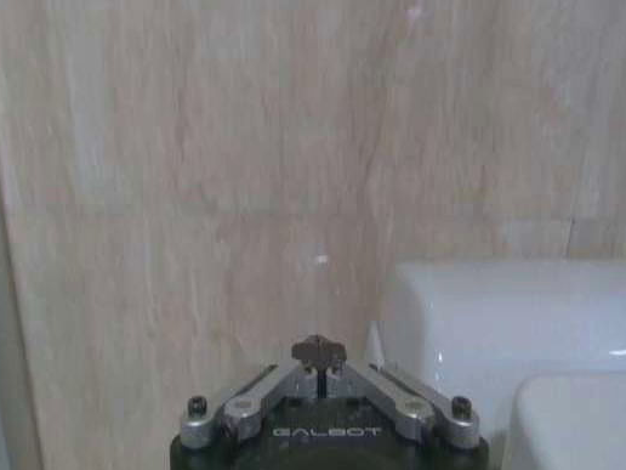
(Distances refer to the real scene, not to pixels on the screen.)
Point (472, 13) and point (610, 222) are 8.7 inches apart.
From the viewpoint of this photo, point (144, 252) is 15.6 inches away.
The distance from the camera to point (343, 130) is 15.2 inches.
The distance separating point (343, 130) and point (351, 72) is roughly 1.6 inches.
